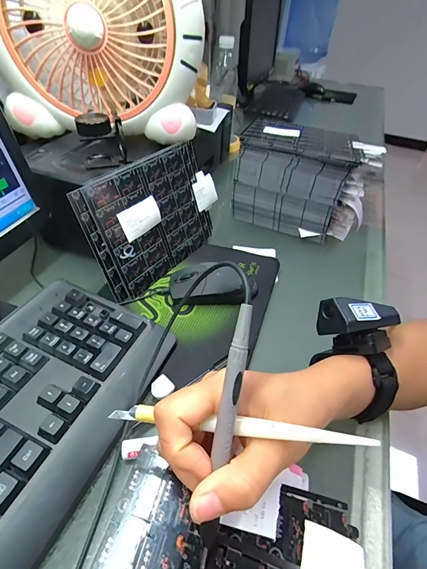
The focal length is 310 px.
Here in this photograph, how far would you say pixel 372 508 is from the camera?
25.5 cm

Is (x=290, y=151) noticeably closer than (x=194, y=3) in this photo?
No

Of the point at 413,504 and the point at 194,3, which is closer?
the point at 194,3

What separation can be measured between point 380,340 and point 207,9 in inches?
68.50

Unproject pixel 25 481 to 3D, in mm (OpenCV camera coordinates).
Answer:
(-137, 144, 227)

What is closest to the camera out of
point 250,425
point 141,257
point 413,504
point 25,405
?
point 250,425

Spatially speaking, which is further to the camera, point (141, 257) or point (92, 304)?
point (141, 257)

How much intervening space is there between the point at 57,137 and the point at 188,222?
8.62 inches

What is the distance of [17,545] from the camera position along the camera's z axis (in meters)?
0.217

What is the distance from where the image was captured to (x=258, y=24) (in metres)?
1.103

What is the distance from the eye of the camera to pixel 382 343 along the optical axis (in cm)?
25.3

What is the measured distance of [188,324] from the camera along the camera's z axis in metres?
0.378

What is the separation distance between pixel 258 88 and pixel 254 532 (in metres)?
1.442

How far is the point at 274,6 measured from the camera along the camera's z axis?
104.7 centimetres

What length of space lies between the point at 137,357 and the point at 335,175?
38.0 cm

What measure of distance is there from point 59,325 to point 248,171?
0.361 metres

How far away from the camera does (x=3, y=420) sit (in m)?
0.250

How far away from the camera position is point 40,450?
24.1 cm

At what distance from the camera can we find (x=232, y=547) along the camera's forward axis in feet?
0.586

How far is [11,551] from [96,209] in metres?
0.295

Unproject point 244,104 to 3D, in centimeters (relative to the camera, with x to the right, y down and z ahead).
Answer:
(10.8, -63.0, 108.9)

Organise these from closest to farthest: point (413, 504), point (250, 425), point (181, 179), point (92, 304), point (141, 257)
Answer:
point (250, 425), point (92, 304), point (141, 257), point (181, 179), point (413, 504)

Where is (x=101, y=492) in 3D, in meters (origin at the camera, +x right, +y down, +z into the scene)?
(-0.089, 0.165, 0.247)
